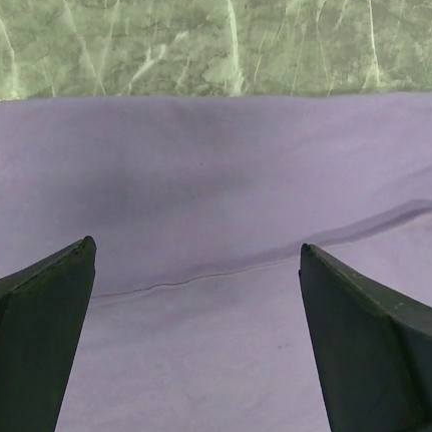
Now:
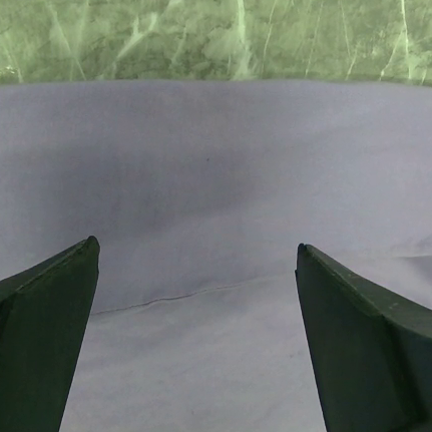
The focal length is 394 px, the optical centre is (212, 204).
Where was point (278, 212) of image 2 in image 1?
[266, 215]
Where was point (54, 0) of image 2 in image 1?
[84, 33]
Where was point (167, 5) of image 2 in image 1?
[175, 38]
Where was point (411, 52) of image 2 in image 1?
[382, 80]
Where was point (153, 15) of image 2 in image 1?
[163, 46]
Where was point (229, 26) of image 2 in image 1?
[225, 56]
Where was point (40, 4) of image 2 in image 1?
[73, 36]
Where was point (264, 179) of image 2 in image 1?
[254, 185]
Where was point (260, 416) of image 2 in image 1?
[250, 406]
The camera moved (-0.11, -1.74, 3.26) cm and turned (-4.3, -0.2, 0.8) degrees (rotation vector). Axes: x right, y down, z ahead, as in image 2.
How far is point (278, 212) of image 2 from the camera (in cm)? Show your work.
In image 1: (266, 215)
Lens distortion: small
Corrected for the turn = (266, 215) rotated by (4.3, 0.2, -0.8) degrees = (267, 185)
Parallax in y = 185 - 212 = -27 px
Pixels from centre = 185 - 204 = -19 px
Depth = (focal length · move down - pixels from centre · move ahead) / parallax = (394 · (-1.74) - (-19) · 3.26) / (-27) = (-685.56 - (-61.94)) / (-27) = -623.62 / (-27) = 23.1 cm
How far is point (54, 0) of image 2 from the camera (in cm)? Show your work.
In image 1: (84, 33)
Lens distortion: small
Corrected for the turn = (84, 33) rotated by (4.3, 0.2, -0.8) degrees = (78, -1)
Parallax in x = 78 - 54 = 24 px
Pixels from centre = 78 - 212 = -134 px
Depth = (focal length · move right - pixels from centre · move ahead) / parallax = (394 · (-0.11) - (-134) · 3.26) / 24 = (-43.34 - (-436.84)) / 24 = 393.5 / 24 = 16.4 cm
